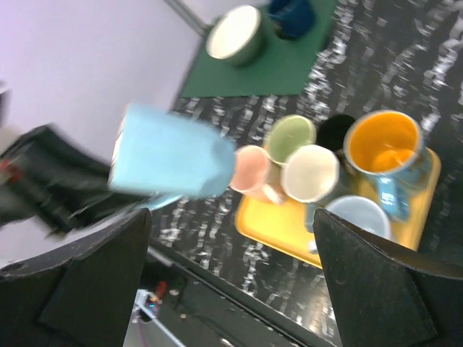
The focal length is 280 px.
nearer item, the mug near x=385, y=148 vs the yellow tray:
the mug
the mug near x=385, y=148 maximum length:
12 centimeters
